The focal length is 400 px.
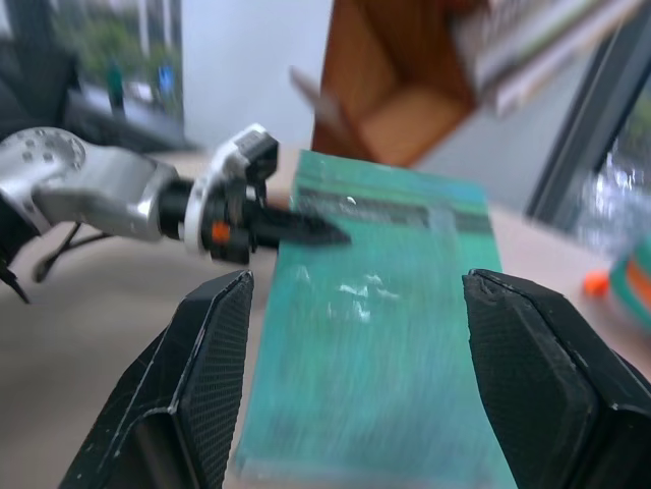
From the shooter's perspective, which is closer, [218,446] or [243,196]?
[218,446]

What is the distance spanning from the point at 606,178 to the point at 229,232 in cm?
78.2

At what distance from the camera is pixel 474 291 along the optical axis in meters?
0.096

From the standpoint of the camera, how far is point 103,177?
0.879 feet

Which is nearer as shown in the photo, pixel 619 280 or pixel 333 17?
pixel 619 280

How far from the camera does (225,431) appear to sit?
0.075 m

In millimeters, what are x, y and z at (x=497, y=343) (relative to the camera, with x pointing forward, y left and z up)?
(80, -36, -20)

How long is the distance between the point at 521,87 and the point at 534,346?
0.457 meters

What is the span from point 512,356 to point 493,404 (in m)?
0.014

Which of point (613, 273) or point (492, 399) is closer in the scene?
point (492, 399)

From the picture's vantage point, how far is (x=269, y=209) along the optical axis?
0.283 metres

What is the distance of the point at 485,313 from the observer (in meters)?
0.089

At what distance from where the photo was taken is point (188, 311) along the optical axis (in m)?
0.074

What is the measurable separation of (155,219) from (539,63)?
42.6 centimetres

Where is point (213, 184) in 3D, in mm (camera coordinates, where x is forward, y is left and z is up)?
(285, 77, 42)

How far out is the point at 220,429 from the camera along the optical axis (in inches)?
2.85

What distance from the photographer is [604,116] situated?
0.688m
